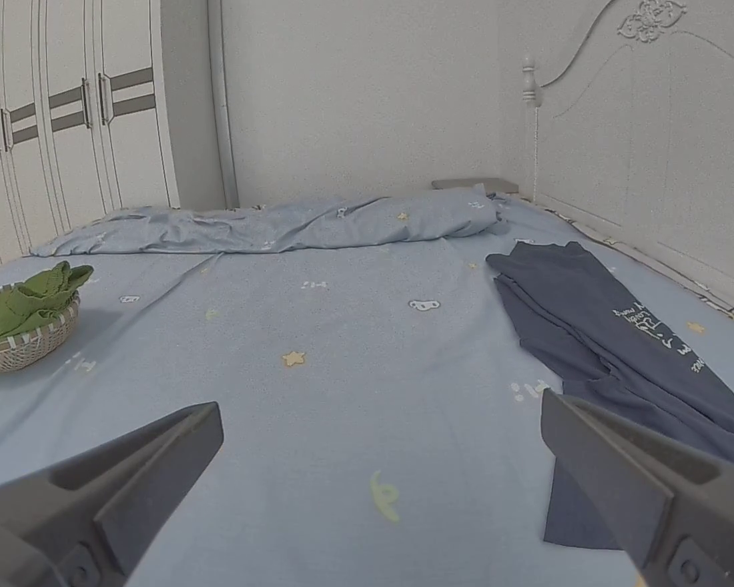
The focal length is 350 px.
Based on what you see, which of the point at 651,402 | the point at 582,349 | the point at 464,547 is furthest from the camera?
the point at 582,349

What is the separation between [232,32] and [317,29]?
0.486 m

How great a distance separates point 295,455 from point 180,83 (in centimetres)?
168.8

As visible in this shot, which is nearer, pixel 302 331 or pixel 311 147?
pixel 302 331

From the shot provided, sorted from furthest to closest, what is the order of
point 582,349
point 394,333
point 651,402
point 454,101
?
point 454,101 → point 394,333 → point 582,349 → point 651,402

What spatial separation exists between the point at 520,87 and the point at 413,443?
5.101 feet

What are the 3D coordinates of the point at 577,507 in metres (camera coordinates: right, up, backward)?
(0.170, -0.182, -0.240)

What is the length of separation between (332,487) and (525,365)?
0.905 feet

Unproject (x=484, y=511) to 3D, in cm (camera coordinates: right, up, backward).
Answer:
(9.4, -18.2, -25.8)

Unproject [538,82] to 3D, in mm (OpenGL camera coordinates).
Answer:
(652, 773, -1061)

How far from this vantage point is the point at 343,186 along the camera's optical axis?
6.152ft

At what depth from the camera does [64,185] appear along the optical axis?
138.9cm

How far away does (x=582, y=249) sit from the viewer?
70.9 cm

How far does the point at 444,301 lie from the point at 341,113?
1.498 metres

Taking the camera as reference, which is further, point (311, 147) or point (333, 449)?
point (311, 147)

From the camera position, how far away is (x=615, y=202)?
0.771 m

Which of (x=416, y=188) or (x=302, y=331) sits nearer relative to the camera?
(x=302, y=331)

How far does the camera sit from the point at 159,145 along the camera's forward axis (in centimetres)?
130.8

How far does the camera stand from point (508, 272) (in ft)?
2.102

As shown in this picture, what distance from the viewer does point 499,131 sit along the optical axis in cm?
171.4

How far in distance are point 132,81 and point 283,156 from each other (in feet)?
2.877

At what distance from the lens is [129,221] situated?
3.463ft

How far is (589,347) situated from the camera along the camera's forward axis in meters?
0.410
